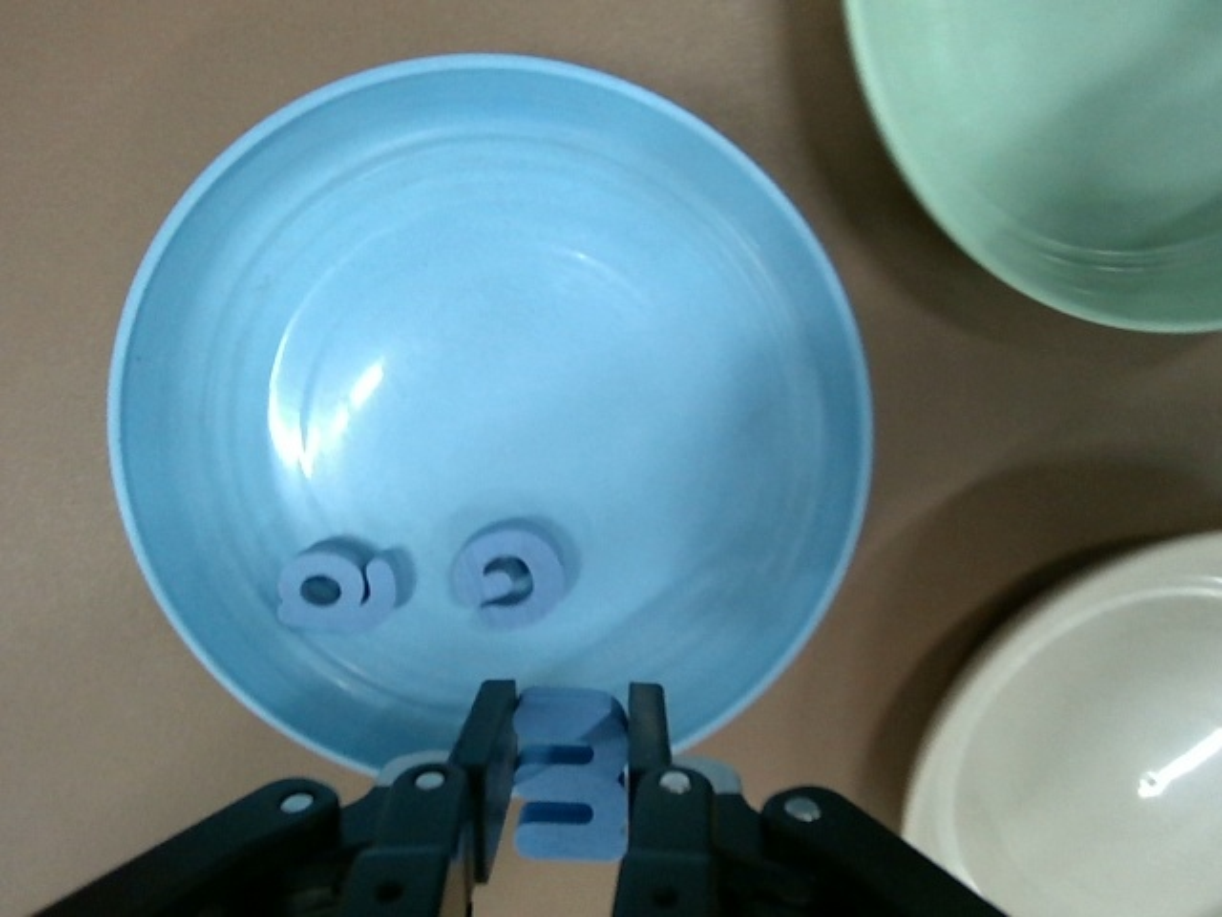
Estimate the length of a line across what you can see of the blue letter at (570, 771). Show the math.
True size ≈ 3.4 cm
Edge pixels: (570, 688), (570, 860)
Size in the image = 860 − 688 = 172 px
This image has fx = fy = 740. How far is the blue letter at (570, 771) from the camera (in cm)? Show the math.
Depth = focal length × true size / size in the image = 740 × 3.4 / 172 = 14.6 cm
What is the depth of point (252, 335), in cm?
20.0
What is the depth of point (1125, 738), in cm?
25.3
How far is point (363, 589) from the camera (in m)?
0.213
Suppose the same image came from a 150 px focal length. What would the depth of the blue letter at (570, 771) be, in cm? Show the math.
Depth = focal length × true size / size in the image = 150 × 3.4 / 172 = 3.0 cm
